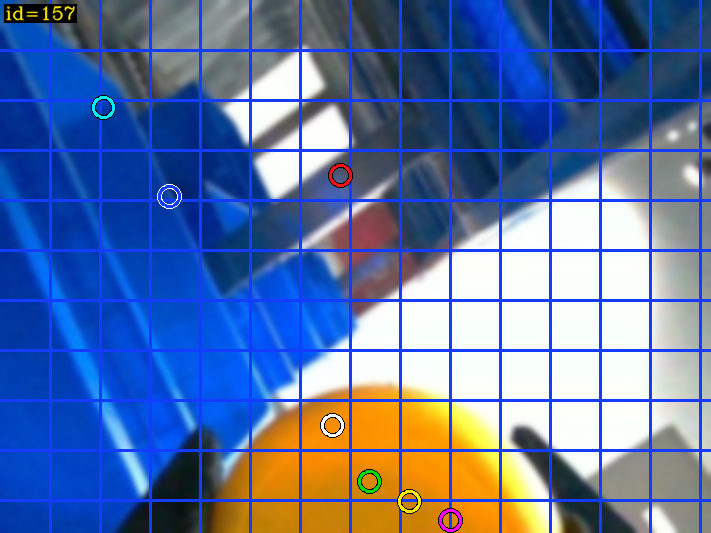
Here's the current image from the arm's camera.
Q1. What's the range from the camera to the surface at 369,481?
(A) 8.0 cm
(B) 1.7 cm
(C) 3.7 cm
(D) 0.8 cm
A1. (A)

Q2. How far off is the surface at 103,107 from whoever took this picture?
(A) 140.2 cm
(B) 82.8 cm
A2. (B)

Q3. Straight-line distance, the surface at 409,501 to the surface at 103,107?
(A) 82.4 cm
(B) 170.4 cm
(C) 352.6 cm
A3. (A)

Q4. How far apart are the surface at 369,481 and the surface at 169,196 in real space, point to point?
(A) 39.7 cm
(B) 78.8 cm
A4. (B)

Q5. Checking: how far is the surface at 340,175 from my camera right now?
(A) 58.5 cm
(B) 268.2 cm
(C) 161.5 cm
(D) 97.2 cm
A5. (D)

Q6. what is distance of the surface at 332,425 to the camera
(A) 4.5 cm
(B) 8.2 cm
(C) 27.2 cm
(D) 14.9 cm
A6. (B)

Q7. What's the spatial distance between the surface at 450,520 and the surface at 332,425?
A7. 1.5 cm.

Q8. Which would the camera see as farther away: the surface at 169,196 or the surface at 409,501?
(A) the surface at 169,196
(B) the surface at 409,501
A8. (A)

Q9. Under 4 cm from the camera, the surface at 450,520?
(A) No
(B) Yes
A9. (A)

